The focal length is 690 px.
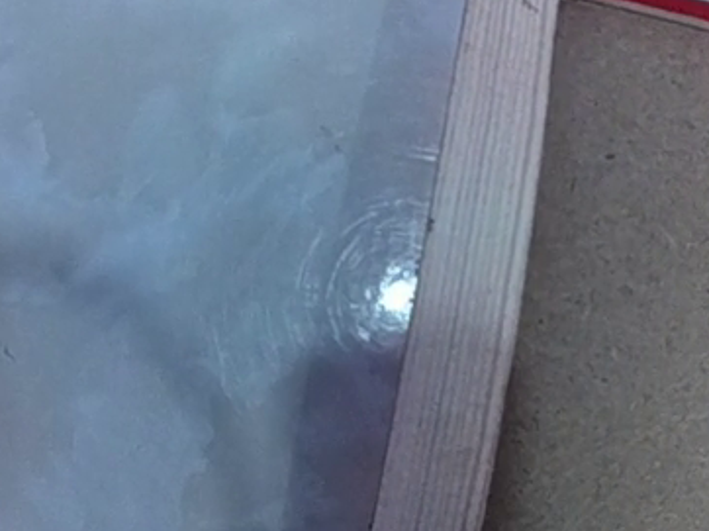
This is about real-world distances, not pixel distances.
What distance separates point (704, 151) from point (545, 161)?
2.9 cm

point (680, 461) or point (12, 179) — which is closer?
point (680, 461)

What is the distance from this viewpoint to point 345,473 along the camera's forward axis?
0.111 metres

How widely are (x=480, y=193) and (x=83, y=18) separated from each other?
87 mm

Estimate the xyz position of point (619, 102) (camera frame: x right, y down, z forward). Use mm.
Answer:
(46, -28, 113)

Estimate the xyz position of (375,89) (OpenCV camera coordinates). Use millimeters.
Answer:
(4, -31, 121)

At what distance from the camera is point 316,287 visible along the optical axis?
0.382 ft

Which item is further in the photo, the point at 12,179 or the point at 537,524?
the point at 12,179

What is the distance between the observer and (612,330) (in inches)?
4.18

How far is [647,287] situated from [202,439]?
79 mm

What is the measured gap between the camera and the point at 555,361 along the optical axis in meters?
0.106

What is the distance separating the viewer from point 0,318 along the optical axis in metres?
0.119

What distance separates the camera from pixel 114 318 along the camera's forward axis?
11.8 cm

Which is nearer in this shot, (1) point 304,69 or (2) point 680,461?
(2) point 680,461

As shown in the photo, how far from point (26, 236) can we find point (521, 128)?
0.092 meters

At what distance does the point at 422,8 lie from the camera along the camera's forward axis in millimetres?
123

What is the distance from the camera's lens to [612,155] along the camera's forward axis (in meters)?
0.111

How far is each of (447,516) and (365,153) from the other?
6.2 cm

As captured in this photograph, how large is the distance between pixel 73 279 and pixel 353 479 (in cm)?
6.1

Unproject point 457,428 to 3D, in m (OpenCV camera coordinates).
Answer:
(0.015, 0.024, 0.101)

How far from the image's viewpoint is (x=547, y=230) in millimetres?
110
